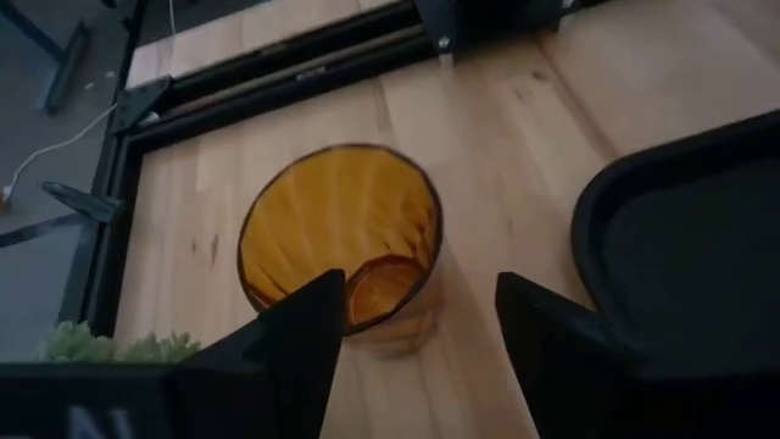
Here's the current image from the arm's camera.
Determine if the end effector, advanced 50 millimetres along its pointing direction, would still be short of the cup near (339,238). yes
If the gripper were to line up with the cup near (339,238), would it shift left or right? left
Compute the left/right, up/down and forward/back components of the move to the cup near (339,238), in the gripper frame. 40 millimetres left, 28 millimetres down, 109 millimetres forward
